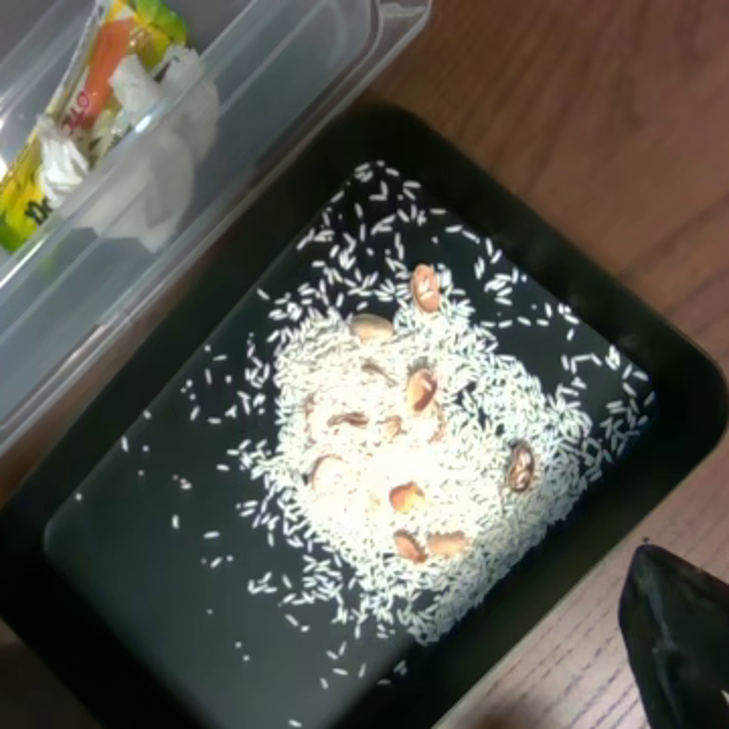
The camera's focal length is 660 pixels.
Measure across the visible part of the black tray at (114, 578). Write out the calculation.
Physical span ≈ 19.7 cm
Edges: (175, 310), (511, 647)
Span in pixels = √((511 − 175)² + (647 − 310)²) = 476 px
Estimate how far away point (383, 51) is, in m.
0.288
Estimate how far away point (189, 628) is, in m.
0.303
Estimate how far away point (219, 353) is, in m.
0.302
